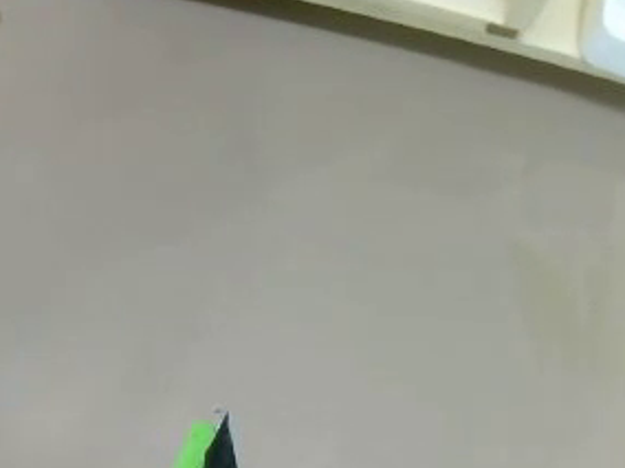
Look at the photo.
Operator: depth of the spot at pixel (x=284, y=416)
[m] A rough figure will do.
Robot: 0.48 metres
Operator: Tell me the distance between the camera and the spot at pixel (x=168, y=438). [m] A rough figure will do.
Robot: 0.47 metres
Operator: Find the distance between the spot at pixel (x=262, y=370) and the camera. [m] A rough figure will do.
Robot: 0.49 metres
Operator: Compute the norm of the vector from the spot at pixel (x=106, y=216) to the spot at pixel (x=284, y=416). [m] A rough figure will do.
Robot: 0.17 metres
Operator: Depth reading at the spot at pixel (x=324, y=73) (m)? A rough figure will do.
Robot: 0.55 metres
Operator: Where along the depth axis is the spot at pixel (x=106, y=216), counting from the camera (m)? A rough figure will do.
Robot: 0.51 metres
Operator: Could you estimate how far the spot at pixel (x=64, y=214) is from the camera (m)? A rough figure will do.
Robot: 0.50 metres
